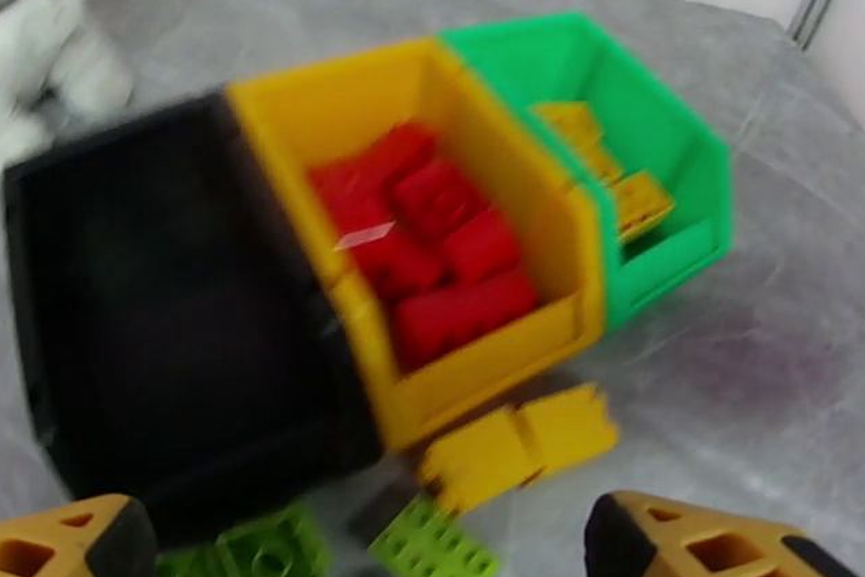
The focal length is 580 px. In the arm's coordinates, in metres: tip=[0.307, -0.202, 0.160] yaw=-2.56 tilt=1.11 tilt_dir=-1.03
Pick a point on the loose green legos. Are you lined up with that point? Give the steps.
Loose green legos: at (273, 562)
Going straight down, the gripper lands at: (344, 574)
Error right in the picture ≈ -0.026 m
Error up in the picture ≈ 0.002 m
Picture right, in the arm's axes = (cos(yaw), sin(yaw)) = (cos(-2.56), sin(-2.56)) = (-0.836, -0.549)
Picture up, in the arm's axes = (-sin(yaw), cos(yaw)) = (0.549, -0.836)
Move = error right * picture right + error up * picture up = -0.026 * (-0.836, -0.549) + 0.002 * (0.549, -0.836) = (0.023, 0.013) m
Goal = tip + move = (0.307, -0.202) + (0.023, 0.013) = (0.330, -0.189) m
Distance to move = sqrt(0.023^2 + 0.013^2) = 0.026 m
Lined up (within 0.02 m)? 0.026 >= 0.02, so no
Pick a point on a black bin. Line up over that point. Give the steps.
Black bin: at (156, 322)
Going straight down, the gripper lands at: (344, 574)
Error right in the picture ≈ -0.096 m
Error up in the picture ≈ 0.118 m
Picture right, in the arm's axes = (cos(yaw), sin(yaw)) = (cos(-2.56), sin(-2.56)) = (-0.836, -0.549)
Picture up, in the arm's axes = (-sin(yaw), cos(yaw)) = (0.549, -0.836)
Move = error right * picture right + error up * picture up = -0.096 * (-0.836, -0.549) + 0.118 * (0.549, -0.836) = (0.145, -0.046) m
Goal = tip + move = (0.307, -0.202) + (0.145, -0.046) = (0.452, -0.248) m
Distance to move = sqrt(0.145^2 + (-0.046)^2) = 0.152 m
Lined up to begin with (within 0.02 m)? 0.152 >= 0.02, so no
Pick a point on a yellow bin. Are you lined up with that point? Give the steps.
Yellow bin: at (458, 377)
Going straight down, the gripper lands at: (344, 574)
Error right in the picture ≈ 0.044 m
Error up in the picture ≈ 0.078 m
Picture right, in the arm's axes = (cos(yaw), sin(yaw)) = (cos(-2.56), sin(-2.56)) = (-0.836, -0.549)
Picture up, in the arm's axes = (-sin(yaw), cos(yaw)) = (0.549, -0.836)
Move = error right * picture right + error up * picture up = 0.044 * (-0.836, -0.549) + 0.078 * (0.549, -0.836) = (0.006, -0.089) m
Goal = tip + move = (0.307, -0.202) + (0.006, -0.089) = (0.313, -0.291) m
Distance to move = sqrt(0.006^2 + (-0.089)^2) = 0.089 m
Lined up (within 0.02 m)? 0.089 >= 0.02, so no
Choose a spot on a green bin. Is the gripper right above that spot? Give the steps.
Green bin: at (664, 255)
Going straight down, the gripper lands at: (344, 574)
Error right in the picture ≈ 0.162 m
Error up in the picture ≈ 0.141 m
Picture right, in the arm's axes = (cos(yaw), sin(yaw)) = (cos(-2.56), sin(-2.56)) = (-0.836, -0.549)
Picture up, in the arm's axes = (-sin(yaw), cos(yaw)) = (0.549, -0.836)
Move = error right * picture right + error up * picture up = 0.162 * (-0.836, -0.549) + 0.141 * (0.549, -0.836) = (-0.058, -0.207) m
Goal = tip + move = (0.307, -0.202) + (-0.058, -0.207) = (0.249, -0.409) m
Distance to move = sqrt((-0.058)^2 + (-0.207)^2) = 0.215 m
Lined up (within 0.02 m)? 0.215 >= 0.02, so no
